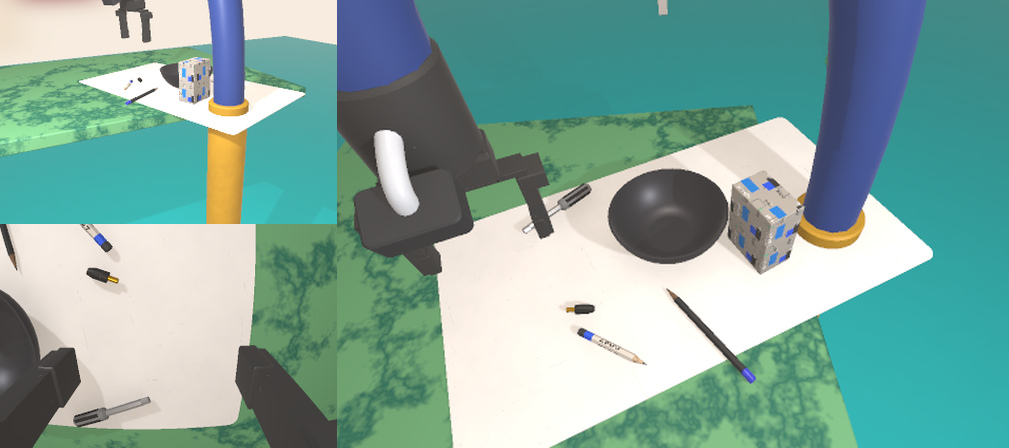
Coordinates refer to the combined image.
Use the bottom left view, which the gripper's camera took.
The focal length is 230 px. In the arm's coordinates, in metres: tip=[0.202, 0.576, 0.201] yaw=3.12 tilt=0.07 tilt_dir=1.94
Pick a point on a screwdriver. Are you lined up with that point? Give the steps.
Screwdriver: at (105, 412)
Going straight down, the gripper lands at: (160, 309)
Gap right in the picture ≈ -0.073 m
Gap up in the picture ≈ -0.126 m
Picture right, in the arm's axes = (cos(yaw), sin(yaw)) = (cos(3.12), sin(3.12)) = (-1.000, 0.022)
Picture up, in the arm's axes = (-sin(yaw), cos(yaw)) = (-0.022, -1.000)
Move = gap right × picture right + gap up × picture up = -0.073 × (-1.000, 0.022) + (-0.126) × (-0.022, -1.000) = (0.076, 0.124) m
New position = tip + move = (0.202, 0.576) + (0.076, 0.124) = (0.278, 0.700) m
Distance to move = √(0.076² + 0.124²) = 0.145 m
Lined up (within 0.02 m)? 0.145 ≥ 0.02, so no
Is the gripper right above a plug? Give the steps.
Plug: at (101, 275)
Going straight down, the gripper lands at: (160, 309)
Gap right in the picture ≈ -0.054 m
Gap up in the picture ≈ 0.040 m
Picture right, in the arm's axes = (cos(yaw), sin(yaw)) = (cos(3.12), sin(3.12)) = (-1.000, 0.022)
Picture up, in the arm's axes = (-sin(yaw), cos(yaw)) = (-0.022, -1.000)
Move = gap right × picture right + gap up × picture up = -0.054 × (-1.000, 0.022) + 0.040 × (-0.022, -1.000) = (0.053, -0.041) m
New position = tip + move = (0.202, 0.576) + (0.053, -0.041) = (0.255, 0.535) m
Distance to move = √(0.053² + (-0.041)²) = 0.067 m
Lined up (within 0.02 m)? 0.067 ≥ 0.02, so no
